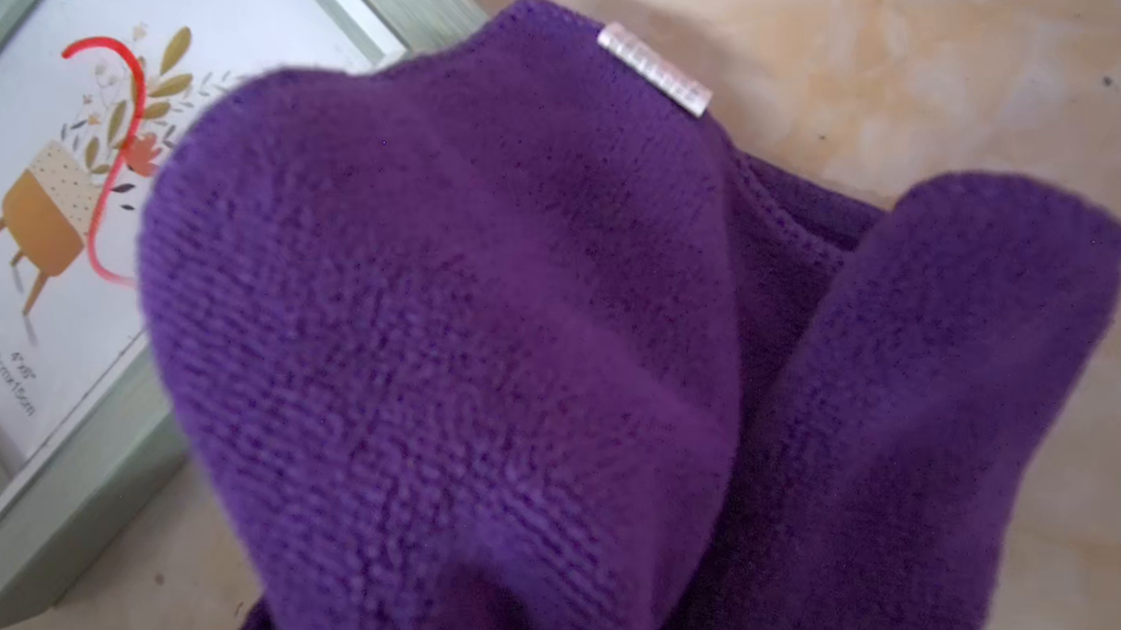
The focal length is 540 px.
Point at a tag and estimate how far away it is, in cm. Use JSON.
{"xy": [615, 36], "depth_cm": 11.0}
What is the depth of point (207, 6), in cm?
14.7
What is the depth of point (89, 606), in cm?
15.5
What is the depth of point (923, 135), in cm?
12.1
